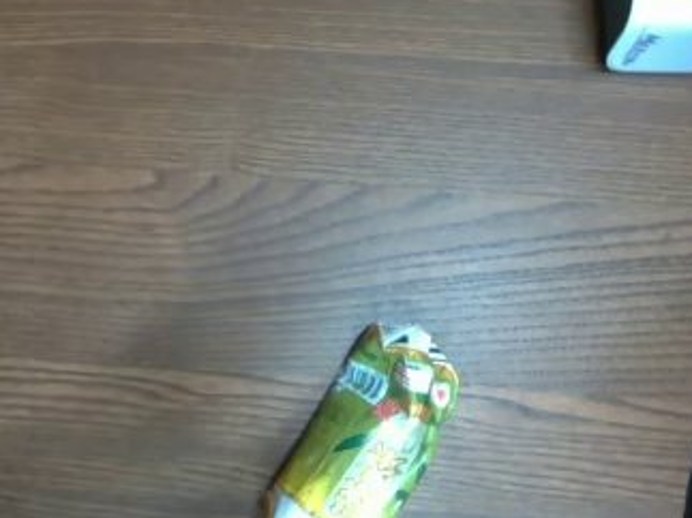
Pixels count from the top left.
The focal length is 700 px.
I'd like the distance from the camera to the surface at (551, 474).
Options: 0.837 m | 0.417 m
0.417 m
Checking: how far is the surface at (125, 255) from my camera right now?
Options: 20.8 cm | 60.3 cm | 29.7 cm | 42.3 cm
42.3 cm
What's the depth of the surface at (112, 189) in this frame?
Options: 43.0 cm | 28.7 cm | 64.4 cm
43.0 cm
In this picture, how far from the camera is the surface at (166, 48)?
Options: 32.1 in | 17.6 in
17.6 in
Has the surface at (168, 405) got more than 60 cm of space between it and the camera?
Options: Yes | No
No
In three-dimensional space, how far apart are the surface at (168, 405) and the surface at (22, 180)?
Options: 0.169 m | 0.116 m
0.169 m
